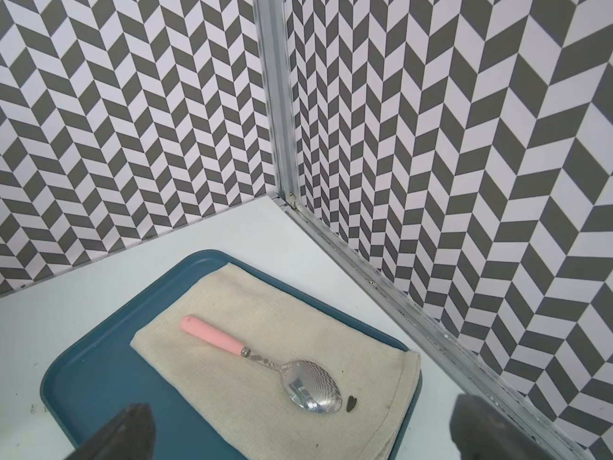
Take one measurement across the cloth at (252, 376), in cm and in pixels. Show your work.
Actual span ≈ 26.4 cm
Endpoints: (146, 325), (392, 444)
Span in the image = sqrt((392 - 146)^2 + (444 - 325)^2) = 273 px
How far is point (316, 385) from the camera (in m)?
0.27
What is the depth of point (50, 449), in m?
0.27
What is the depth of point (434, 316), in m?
0.40
